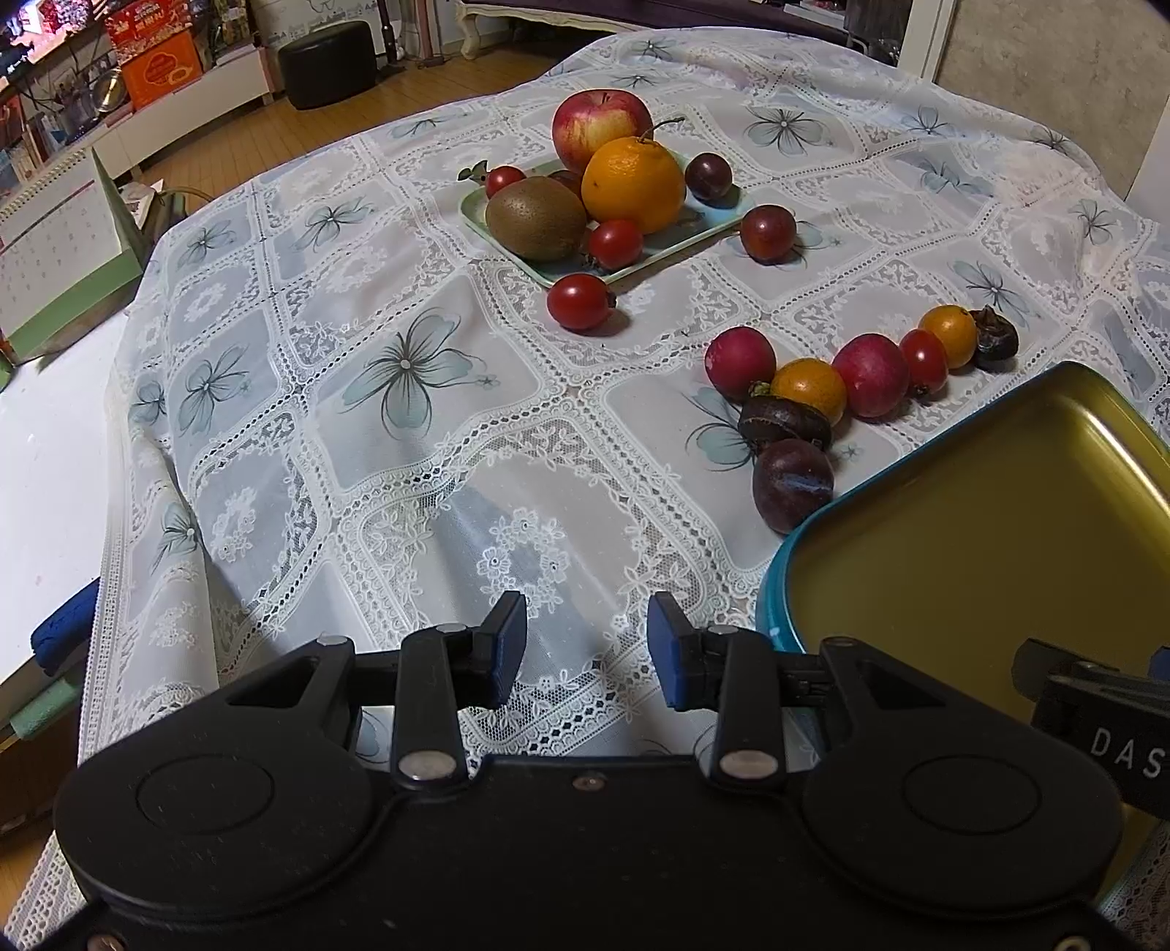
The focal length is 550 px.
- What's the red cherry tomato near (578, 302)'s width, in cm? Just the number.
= 3.3
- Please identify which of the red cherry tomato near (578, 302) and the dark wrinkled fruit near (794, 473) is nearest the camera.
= dark wrinkled fruit
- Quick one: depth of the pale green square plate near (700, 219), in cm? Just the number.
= 35.9
